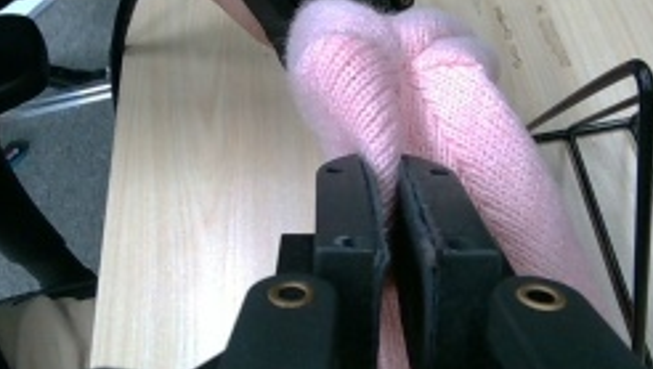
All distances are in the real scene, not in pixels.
### How much is the distance from pixel x=534, y=311 to pixel x=611, y=102? No need to be exact. Tell me briefly.
The distance is about 11 inches.

### How far away does pixel x=203, y=290 sit from the point where this was shot? No need to be exact. Tell me briefly.
About 12 inches from the camera.

### Of pixel x=295, y=131 and pixel x=43, y=173, which has the smaller depth? Tell me briefly.
pixel x=295, y=131

### From this vantage point, how far off is pixel x=444, y=203? No need to be exact. Tell me briefly.
3 inches or so.

